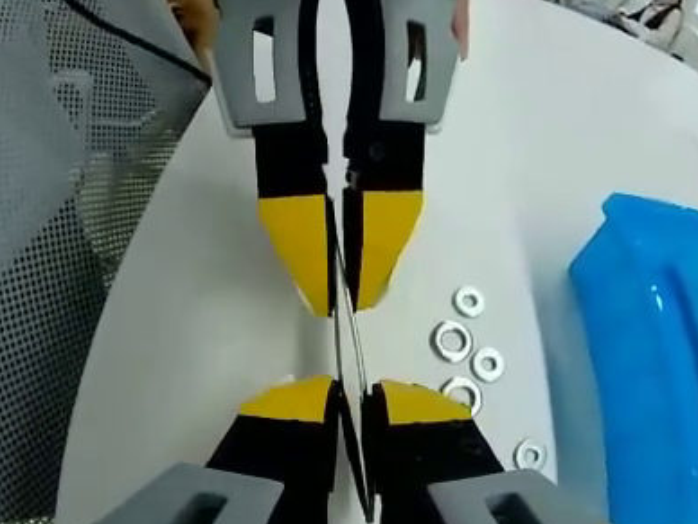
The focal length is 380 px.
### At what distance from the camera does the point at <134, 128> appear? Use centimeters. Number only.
21.6

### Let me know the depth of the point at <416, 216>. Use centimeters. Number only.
12.2

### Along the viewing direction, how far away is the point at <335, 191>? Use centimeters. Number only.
20.4

